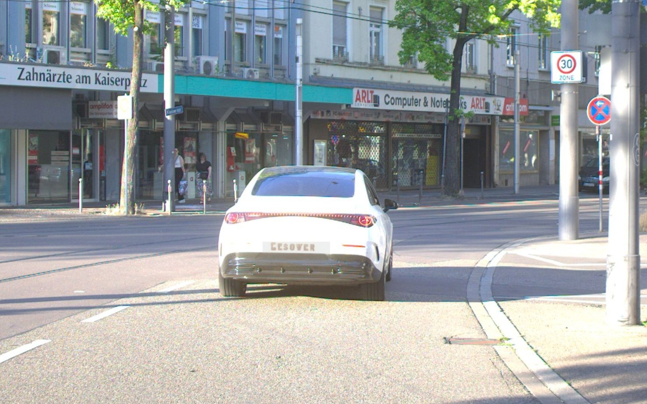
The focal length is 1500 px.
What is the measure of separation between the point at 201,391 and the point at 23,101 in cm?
3115

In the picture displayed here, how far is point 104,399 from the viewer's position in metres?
9.67

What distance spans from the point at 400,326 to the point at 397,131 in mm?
45591

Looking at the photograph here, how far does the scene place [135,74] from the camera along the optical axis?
43.4 m

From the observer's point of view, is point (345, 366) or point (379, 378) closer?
point (379, 378)

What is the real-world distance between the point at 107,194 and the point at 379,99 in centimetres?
1277

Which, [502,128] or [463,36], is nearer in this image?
[463,36]

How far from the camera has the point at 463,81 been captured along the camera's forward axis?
6390 centimetres

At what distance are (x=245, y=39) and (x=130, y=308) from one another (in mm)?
37296

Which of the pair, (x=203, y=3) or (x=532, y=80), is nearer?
(x=203, y=3)

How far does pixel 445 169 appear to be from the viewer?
63.8 meters

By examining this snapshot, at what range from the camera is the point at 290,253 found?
50.7 ft

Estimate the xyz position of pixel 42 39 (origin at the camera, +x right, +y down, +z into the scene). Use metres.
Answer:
(-8.34, -4.79, 44.72)

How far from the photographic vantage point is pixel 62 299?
1615cm

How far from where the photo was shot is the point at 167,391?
32.9ft

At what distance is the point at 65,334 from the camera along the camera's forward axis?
13.4m

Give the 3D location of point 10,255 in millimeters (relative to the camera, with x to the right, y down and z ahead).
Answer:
(-4794, 811, 23121)

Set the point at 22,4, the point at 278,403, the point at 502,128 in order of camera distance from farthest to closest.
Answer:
the point at 502,128 → the point at 22,4 → the point at 278,403

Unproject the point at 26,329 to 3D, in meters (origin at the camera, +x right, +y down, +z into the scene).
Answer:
(-2.67, 1.14, 13.55)

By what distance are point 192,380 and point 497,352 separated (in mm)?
3113

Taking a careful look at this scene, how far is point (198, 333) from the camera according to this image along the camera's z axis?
1352cm

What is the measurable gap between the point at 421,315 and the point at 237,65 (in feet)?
120

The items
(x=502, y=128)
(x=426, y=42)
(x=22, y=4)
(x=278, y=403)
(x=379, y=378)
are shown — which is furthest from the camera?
(x=502, y=128)
